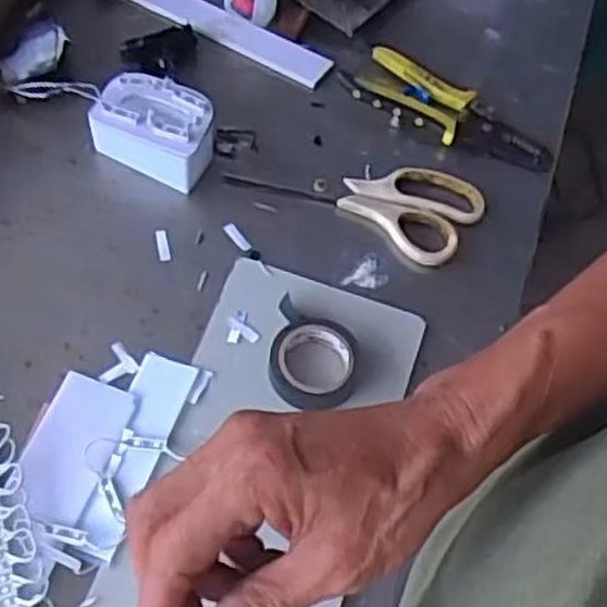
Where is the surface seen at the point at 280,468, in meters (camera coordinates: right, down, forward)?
(-0.008, 0.058, 0.291)

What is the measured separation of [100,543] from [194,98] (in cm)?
31.4

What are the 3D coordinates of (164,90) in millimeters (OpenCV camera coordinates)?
(-101, -154, 606)

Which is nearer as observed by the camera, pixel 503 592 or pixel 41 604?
pixel 503 592

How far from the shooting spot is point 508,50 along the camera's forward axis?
0.725m

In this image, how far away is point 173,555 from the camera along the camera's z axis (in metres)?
0.293

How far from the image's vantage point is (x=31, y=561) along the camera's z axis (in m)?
0.471

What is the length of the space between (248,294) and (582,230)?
3.929 feet

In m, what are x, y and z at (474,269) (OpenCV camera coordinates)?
(0.124, -0.025, 0.615)

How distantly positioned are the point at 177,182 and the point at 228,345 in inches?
5.41

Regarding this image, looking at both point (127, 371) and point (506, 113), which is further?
point (506, 113)

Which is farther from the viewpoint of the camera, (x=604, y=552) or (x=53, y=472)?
(x=53, y=472)

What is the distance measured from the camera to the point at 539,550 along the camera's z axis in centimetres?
29.4

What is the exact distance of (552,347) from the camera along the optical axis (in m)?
0.331

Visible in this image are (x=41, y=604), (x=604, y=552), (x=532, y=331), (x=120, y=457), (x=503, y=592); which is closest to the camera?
(x=604, y=552)

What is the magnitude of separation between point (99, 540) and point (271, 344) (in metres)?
0.168

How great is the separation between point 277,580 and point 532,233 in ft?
1.337

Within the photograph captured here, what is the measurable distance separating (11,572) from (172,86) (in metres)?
0.348

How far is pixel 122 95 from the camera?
1.968 ft

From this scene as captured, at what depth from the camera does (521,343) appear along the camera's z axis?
1.109 ft

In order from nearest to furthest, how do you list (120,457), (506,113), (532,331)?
(532,331)
(120,457)
(506,113)

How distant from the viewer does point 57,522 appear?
485mm

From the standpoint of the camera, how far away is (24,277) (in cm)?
56.9
